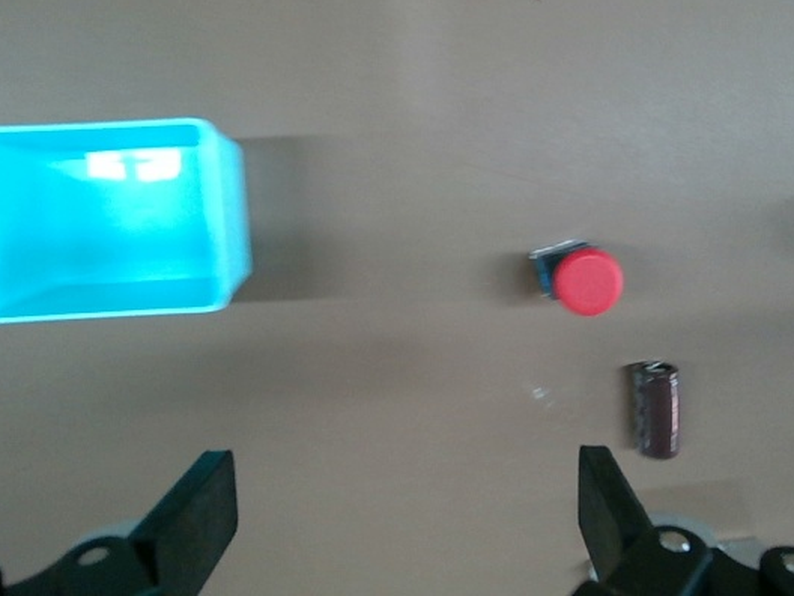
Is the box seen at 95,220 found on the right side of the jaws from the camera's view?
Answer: no
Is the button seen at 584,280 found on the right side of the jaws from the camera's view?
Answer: yes
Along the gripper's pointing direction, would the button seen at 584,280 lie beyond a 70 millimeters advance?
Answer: yes
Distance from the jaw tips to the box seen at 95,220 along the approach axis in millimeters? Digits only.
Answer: 231
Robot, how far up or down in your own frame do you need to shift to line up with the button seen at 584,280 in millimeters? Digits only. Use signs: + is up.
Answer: 25
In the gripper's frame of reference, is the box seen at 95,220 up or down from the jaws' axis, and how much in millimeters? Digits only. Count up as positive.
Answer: 56
